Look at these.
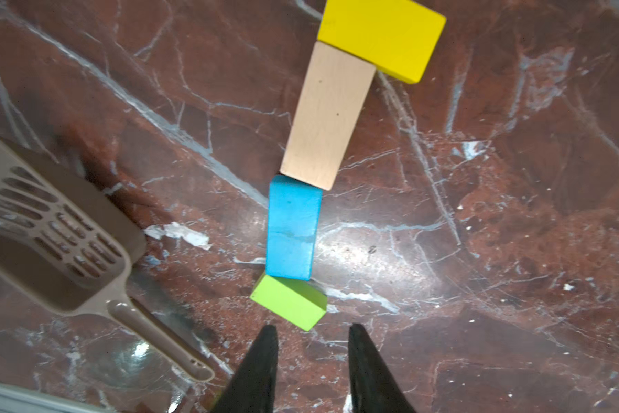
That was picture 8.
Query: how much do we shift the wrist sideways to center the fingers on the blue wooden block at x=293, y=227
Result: left: 12 millimetres
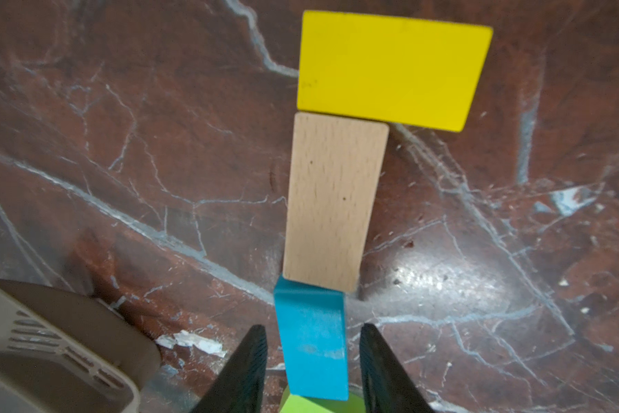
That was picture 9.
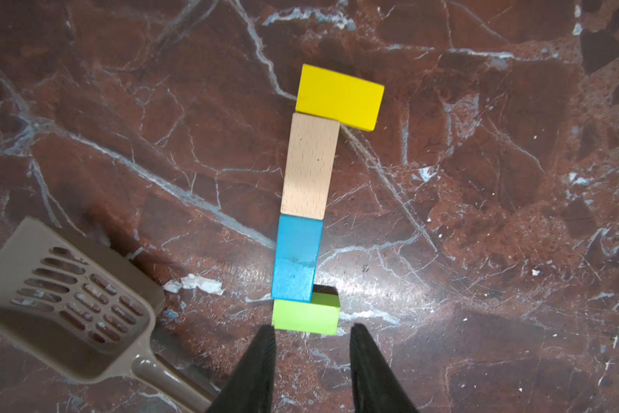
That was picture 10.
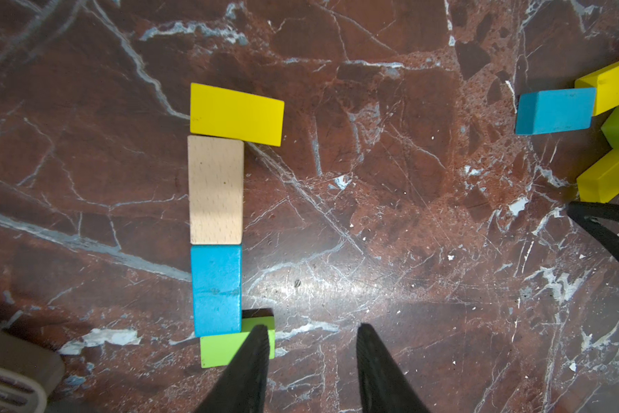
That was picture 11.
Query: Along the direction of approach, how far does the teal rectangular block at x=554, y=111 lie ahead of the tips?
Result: 129 millimetres
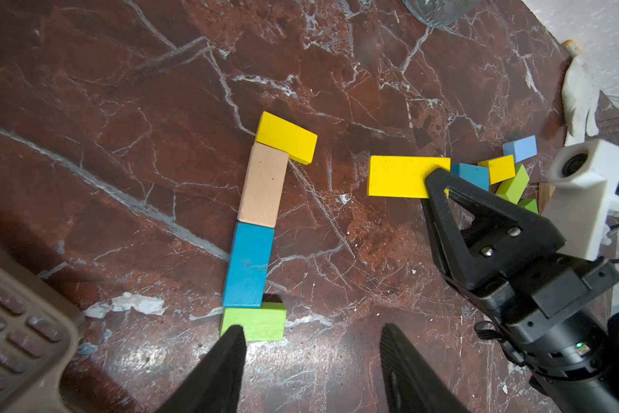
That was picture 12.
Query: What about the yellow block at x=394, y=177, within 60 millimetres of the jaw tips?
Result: no
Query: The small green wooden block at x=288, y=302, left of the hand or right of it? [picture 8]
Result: left
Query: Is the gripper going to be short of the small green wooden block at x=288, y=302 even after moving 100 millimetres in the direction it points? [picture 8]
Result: no
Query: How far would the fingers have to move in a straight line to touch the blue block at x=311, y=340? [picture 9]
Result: 6 millimetres
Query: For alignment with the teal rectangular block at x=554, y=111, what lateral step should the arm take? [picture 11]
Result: right: 188 millimetres
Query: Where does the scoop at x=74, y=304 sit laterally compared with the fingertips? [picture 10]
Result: left: 184 millimetres
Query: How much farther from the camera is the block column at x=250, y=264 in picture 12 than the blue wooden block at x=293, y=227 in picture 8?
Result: 45 millimetres
